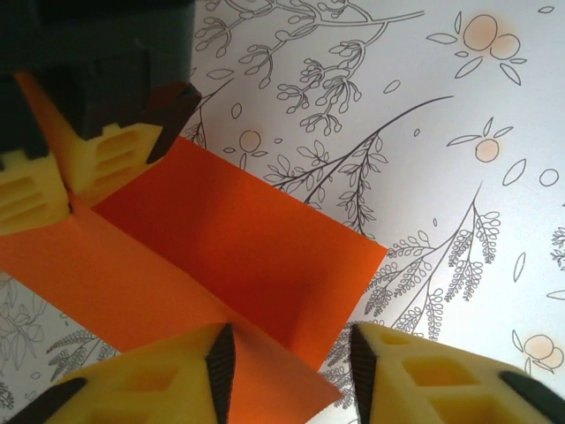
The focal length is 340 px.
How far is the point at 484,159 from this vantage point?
0.409ft

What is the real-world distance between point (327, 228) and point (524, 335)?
0.268 ft

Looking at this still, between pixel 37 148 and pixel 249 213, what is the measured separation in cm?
8.7

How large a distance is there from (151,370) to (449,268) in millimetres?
107

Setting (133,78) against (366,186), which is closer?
(133,78)

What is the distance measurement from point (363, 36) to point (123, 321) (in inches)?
6.14

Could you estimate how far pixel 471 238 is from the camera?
0.126 meters

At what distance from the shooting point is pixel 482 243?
0.126 m

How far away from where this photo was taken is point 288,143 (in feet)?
0.453

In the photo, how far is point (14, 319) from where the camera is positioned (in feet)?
0.544

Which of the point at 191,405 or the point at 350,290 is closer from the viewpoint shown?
the point at 191,405

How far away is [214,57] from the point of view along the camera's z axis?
0.143 m

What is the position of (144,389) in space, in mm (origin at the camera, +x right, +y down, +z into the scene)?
(-30, 37, 72)

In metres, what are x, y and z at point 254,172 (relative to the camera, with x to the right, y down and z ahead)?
(-0.013, -0.016, 0.141)

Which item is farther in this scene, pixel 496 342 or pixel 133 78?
pixel 496 342

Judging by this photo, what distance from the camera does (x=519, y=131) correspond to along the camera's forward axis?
0.401ft

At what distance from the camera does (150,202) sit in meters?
0.148

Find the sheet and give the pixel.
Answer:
[239, 239]
